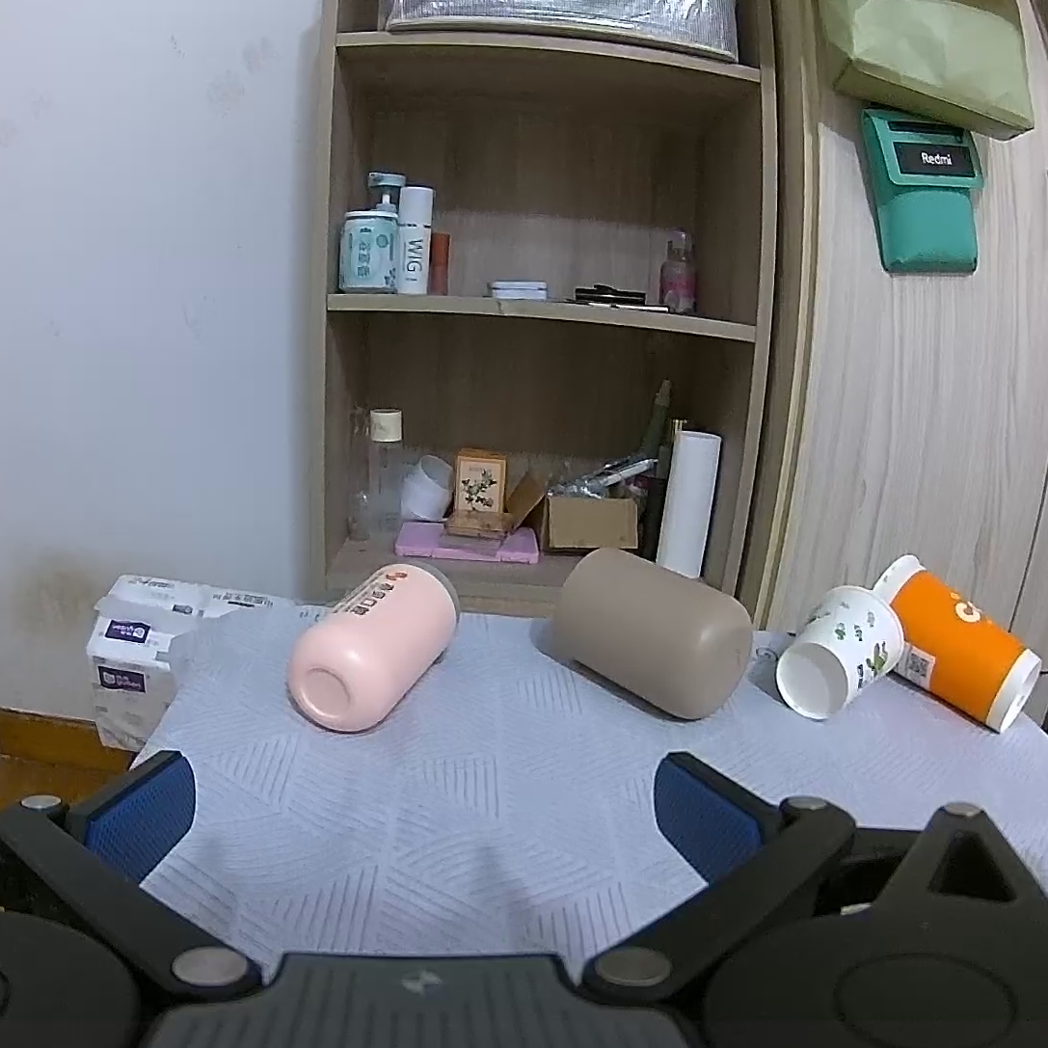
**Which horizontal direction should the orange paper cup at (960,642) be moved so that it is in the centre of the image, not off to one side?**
left

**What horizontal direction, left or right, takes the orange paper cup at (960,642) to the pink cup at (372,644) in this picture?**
left

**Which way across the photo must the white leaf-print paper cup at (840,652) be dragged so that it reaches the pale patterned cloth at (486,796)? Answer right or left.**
left

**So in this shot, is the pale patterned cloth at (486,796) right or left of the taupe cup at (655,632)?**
left

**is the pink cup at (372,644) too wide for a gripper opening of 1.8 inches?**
yes

